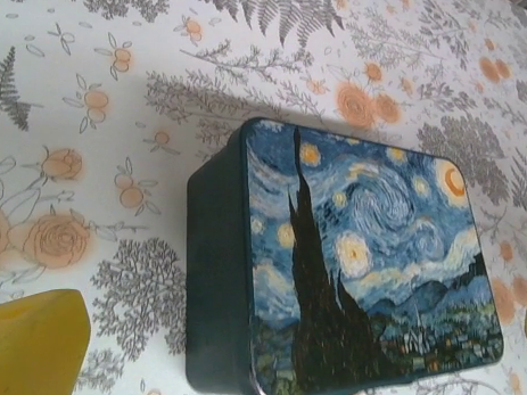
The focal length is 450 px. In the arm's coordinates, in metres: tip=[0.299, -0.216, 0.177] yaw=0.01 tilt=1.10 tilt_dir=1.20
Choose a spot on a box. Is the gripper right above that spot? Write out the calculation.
Box: at (336, 273)
Going straight down, the gripper lands at: (105, 358)
Gap right in the picture ≈ 0.080 m
Gap up in the picture ≈ 0.035 m
Picture right, in the arm's axes = (cos(yaw), sin(yaw)) = (cos(0.01), sin(0.01)) = (1.000, 0.010)
Picture up, in the arm's axes = (-sin(yaw), cos(yaw)) = (-0.010, 1.000)
Move = gap right × picture right + gap up × picture up = 0.080 × (1.000, 0.010) + 0.035 × (-0.010, 1.000) = (0.080, 0.036) m
Target = tip + move = (0.299, -0.216) + (0.080, 0.036) = (0.379, -0.180) m
Length of the move = √(0.080² + 0.036²) = 0.088 m
Lined up (within 0.02 m)? 0.088 ≥ 0.02, so no
